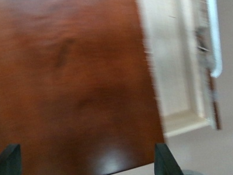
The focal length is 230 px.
How far do the arm's fingertips sit from the glossy mahogany-coloured wooden box at (x=53, y=72)? -> 160 mm.
Before approaching the pale light-wood drawer at (x=168, y=31), how far must I move horizontally and vertically to be lined up? -> Right: 125 mm and up: 96 mm.
depth of the pale light-wood drawer at (x=168, y=31) -> 396 mm.
